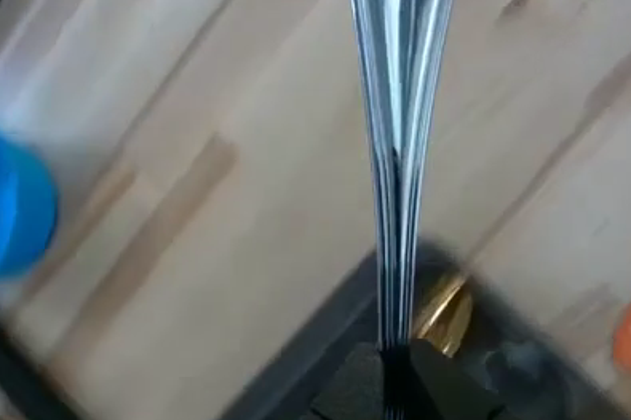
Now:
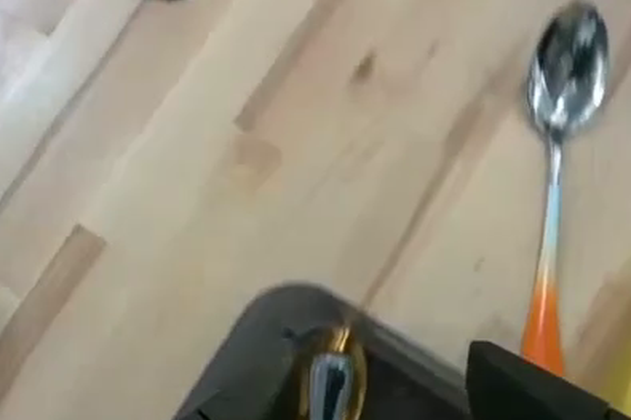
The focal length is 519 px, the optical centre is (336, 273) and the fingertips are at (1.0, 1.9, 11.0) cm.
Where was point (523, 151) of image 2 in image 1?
out of view
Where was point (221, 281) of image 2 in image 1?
[343, 207]
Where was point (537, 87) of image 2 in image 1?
out of view
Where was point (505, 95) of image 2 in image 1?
out of view
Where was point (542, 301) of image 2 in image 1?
out of view
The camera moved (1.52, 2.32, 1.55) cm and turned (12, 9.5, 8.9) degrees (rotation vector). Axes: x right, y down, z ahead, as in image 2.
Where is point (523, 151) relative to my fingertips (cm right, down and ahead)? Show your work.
Match in image 1: out of view, so can't triangulate
Depth by eye ~ 28.3 cm
Right of the camera = (x - centre x) * depth / focal length = (523 - 336) * 28.3 / 519 = 10.2 cm
Down from the camera = (y - centre y) * depth / focal length = (151 - 273) * 28.3 / 519 = -6.7 cm
Offset = (right, down, depth) - fingertips = (10.2, -6.7, 28.3) - (1.0, 1.9, 11.0) = (9.2, -8.6, 17.3) cm
Between the fingers? no
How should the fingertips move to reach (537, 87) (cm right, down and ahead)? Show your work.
Match in image 1: out of view, so can't triangulate
Depth by eye ~ 27.6 cm
Right of the camera ~ 10.8 cm
Down from the camera ~ -10.0 cm
Offset = (right, down, depth) - fingertips = (10.8, -10.0, 27.6) - (1.0, 1.9, 11.0) = (9.8, -11.9, 16.6) cm
Between the fingers? no
